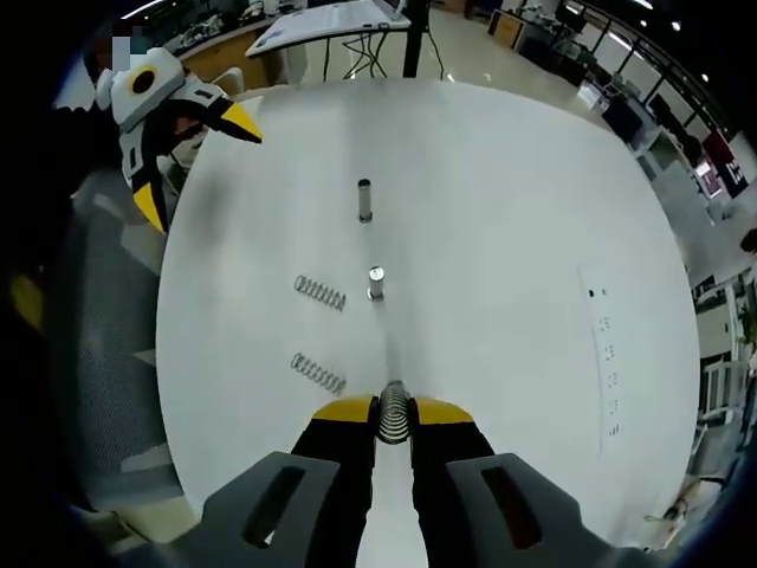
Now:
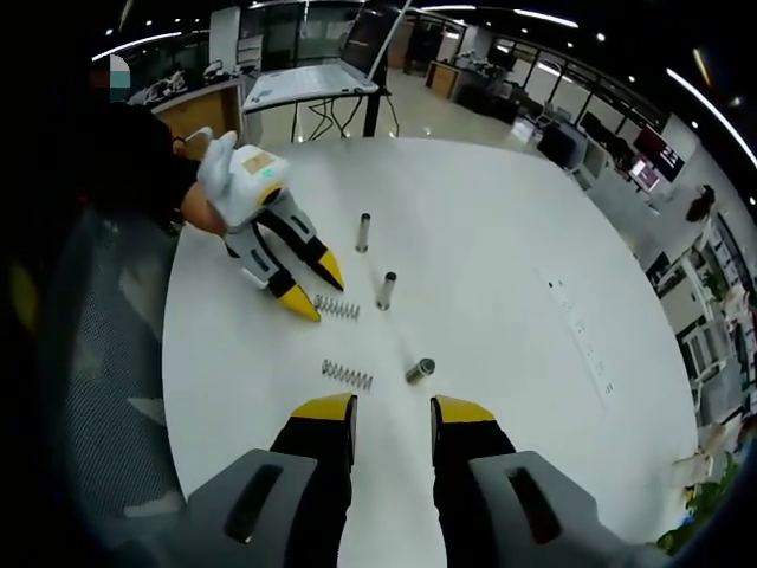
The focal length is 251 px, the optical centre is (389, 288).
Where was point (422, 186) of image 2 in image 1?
[460, 140]
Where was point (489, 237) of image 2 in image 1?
[531, 217]
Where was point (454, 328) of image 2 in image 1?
[458, 335]
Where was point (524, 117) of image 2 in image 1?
[591, 82]
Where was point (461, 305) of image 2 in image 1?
[475, 307]
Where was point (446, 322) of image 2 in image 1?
[450, 326]
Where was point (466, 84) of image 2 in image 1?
[531, 37]
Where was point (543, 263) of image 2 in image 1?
[589, 262]
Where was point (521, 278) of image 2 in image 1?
[558, 279]
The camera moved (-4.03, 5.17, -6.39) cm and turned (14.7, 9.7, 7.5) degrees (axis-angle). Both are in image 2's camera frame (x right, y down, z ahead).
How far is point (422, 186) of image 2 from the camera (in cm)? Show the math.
Match in image 1: (460, 140)
Lens distortion: too large to triangulate
Depth by eye ≈ 44.3 cm
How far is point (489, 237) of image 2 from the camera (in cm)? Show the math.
Match in image 1: (531, 217)
Lens distortion: too large to triangulate
Depth by eye ≈ 39.7 cm
